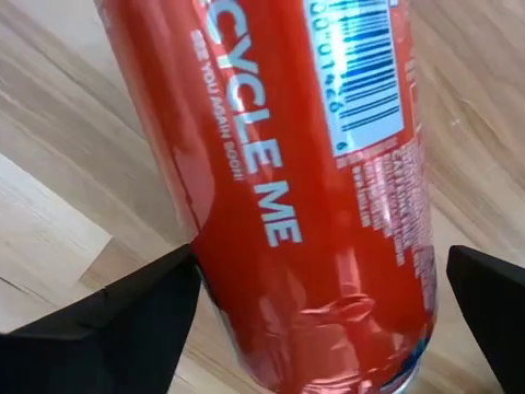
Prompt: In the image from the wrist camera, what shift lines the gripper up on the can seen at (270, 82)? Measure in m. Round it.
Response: You'd go 0.02 m left and 0.05 m up.

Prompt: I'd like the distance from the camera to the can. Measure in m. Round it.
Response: Depth: 0.06 m.

